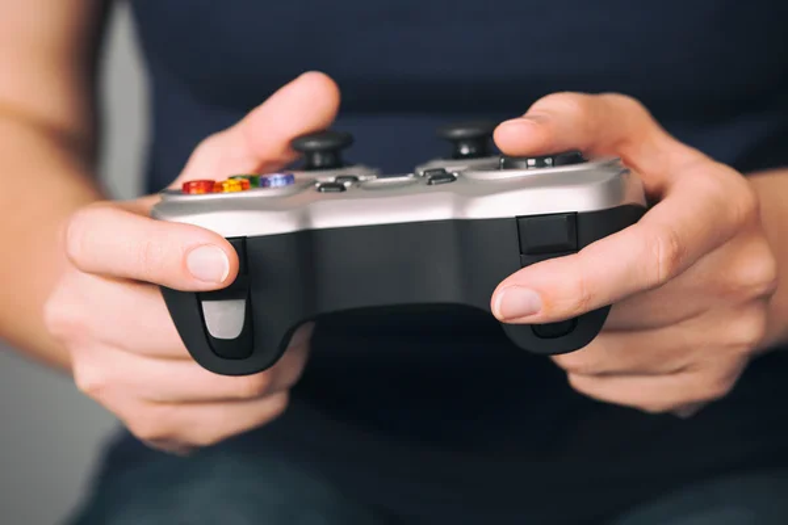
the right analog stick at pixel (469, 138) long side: 2 centimeters
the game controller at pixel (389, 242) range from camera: 47 centimeters
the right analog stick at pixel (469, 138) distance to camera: 53 centimeters
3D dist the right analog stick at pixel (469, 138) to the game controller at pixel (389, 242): 7 centimeters
